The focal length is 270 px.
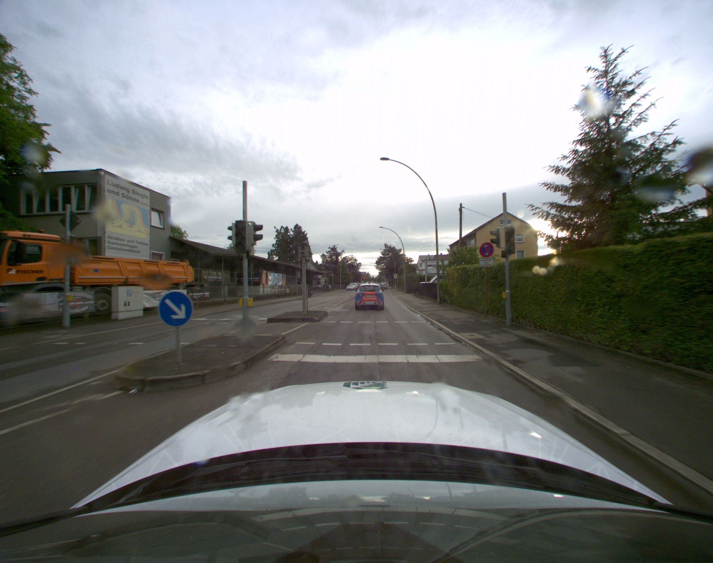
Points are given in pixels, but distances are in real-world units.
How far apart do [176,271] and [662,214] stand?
21.9 metres

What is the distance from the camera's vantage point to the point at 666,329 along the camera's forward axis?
13.8ft

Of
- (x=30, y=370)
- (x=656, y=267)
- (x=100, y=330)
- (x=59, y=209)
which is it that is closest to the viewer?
(x=656, y=267)

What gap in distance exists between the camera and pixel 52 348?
670 centimetres

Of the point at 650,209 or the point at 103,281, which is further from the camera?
the point at 103,281

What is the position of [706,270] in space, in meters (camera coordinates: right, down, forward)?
(4.67, -0.13, 3.62)

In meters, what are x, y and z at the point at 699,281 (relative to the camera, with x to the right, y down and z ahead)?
(4.72, 0.02, 3.72)

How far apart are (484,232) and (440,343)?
41.3 m

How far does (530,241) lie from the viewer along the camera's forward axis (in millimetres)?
42317

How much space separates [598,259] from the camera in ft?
17.6

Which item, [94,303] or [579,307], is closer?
[579,307]

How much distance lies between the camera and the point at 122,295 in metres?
11.3

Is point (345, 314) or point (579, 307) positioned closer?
point (579, 307)

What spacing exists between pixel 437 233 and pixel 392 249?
57765 mm

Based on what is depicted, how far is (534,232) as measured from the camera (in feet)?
33.9

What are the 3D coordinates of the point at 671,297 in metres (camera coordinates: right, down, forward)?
(4.76, 0.26, 4.09)

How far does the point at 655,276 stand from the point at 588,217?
6.26 metres

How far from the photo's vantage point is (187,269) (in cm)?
1664

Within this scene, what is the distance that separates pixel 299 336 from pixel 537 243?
151ft

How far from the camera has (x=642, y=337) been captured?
458cm

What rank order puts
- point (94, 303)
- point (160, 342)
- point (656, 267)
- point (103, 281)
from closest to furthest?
point (656, 267)
point (160, 342)
point (94, 303)
point (103, 281)

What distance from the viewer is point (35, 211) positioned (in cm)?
1627

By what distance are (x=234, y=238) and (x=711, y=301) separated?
897cm
